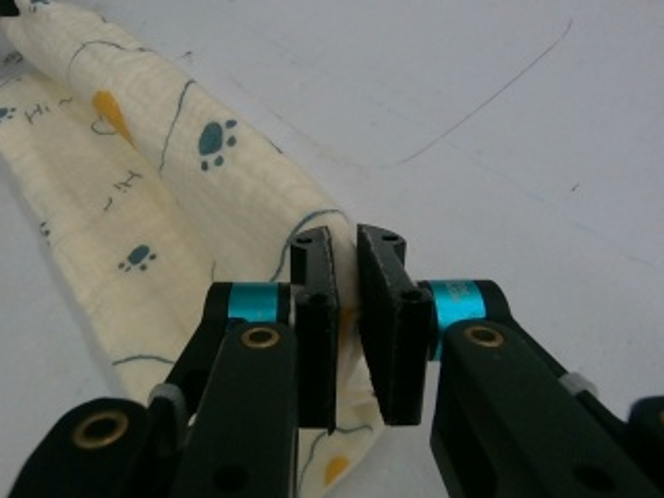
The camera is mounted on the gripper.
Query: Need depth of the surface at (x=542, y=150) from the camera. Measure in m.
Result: Around 0.187 meters.
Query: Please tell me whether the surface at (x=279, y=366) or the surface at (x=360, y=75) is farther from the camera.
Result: It's the surface at (x=360, y=75).
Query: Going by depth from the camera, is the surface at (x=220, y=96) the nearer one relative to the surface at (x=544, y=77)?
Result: No.
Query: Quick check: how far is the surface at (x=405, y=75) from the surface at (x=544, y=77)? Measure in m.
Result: Best guess: 0.061 meters.
